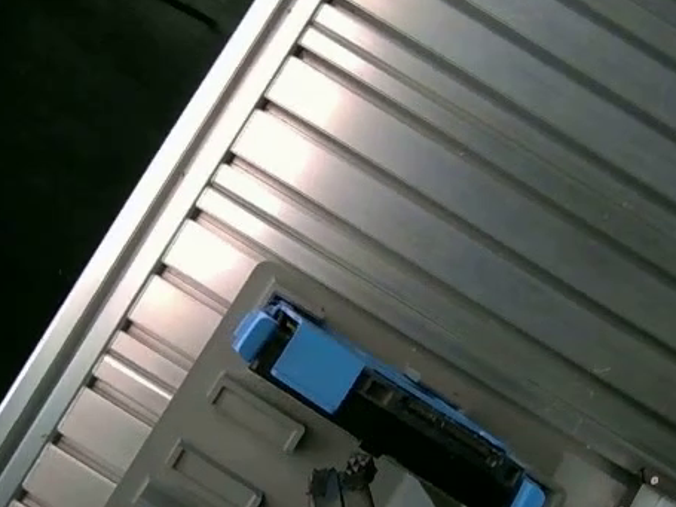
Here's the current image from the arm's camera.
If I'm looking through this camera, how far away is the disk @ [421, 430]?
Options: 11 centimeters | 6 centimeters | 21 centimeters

21 centimeters

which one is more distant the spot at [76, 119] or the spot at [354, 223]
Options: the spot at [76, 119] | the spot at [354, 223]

the spot at [76, 119]

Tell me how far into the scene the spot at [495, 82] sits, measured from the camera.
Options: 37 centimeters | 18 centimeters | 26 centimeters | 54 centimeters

37 centimeters

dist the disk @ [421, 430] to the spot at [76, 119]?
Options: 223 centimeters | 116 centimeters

116 centimeters

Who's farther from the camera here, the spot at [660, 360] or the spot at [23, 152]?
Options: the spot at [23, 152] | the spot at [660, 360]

the spot at [23, 152]

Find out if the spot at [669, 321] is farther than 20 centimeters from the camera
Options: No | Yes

Yes

